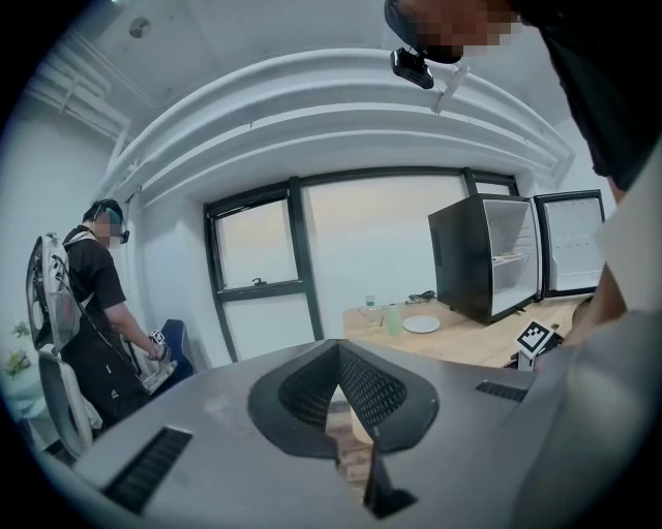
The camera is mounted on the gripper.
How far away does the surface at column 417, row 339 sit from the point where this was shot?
0.50 m
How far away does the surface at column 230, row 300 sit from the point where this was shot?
1.23 m
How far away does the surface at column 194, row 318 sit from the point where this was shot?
0.97 m
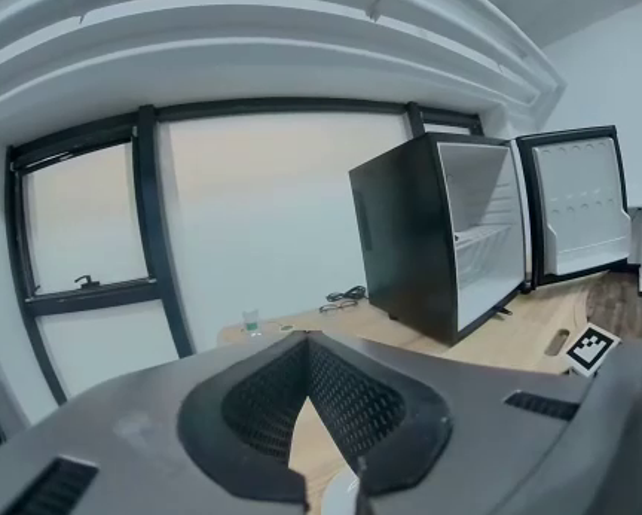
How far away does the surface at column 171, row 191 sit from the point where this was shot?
0.92 m
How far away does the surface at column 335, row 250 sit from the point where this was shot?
1.25 m
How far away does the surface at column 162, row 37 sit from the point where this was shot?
0.53 m
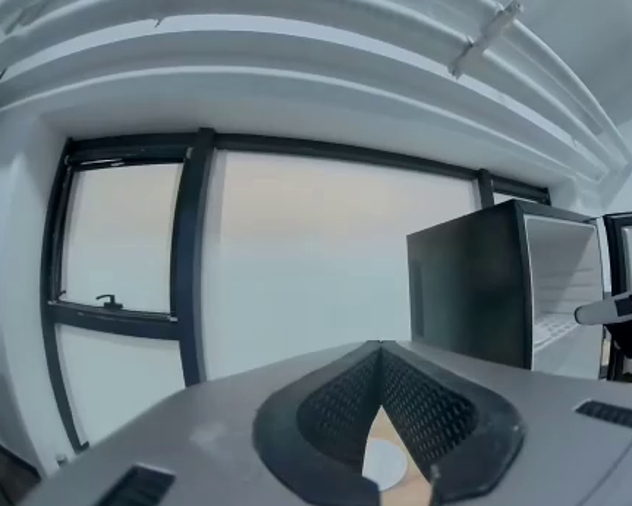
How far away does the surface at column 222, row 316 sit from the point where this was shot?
0.98 m
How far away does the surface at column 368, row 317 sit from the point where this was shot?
1.02 m
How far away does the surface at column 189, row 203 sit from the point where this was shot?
0.93 m
